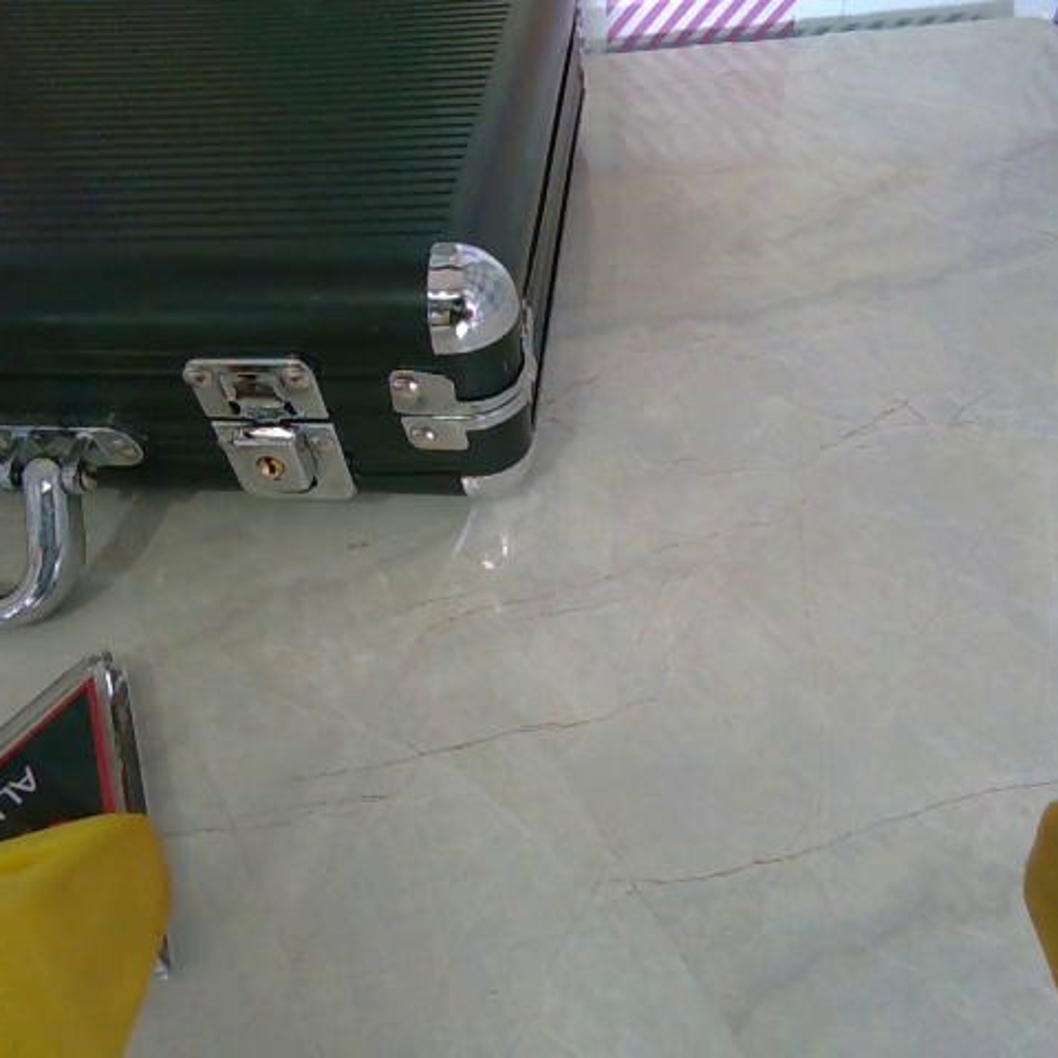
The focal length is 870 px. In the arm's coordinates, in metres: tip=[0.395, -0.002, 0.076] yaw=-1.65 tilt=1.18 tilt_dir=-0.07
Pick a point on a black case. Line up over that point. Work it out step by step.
Black case: at (190, 225)
Going straight down, the gripper lands at: (608, 1006)
Gap right in the image ≈ -0.080 m
Gap up in the image ≈ 0.129 m
Image right, in the arm's axes = (cos(yaw), sin(yaw)) = (cos(-1.65), sin(-1.65)) = (-0.079, -0.997)
Image up, in the arm's axes = (-sin(yaw), cos(yaw)) = (0.997, -0.079)
Move = gap right × image right + gap up × image up = -0.080 × (-0.079, -0.997) + 0.129 × (0.997, -0.079) = (0.135, 0.070) m
New position = tip + move = (0.395, -0.002) + (0.135, 0.070) = (0.530, 0.068) m
Length of the move = √(0.135² + 0.070²) = 0.152 m
Lined up already (within 0.02 m)? 0.152 ≥ 0.02, so no
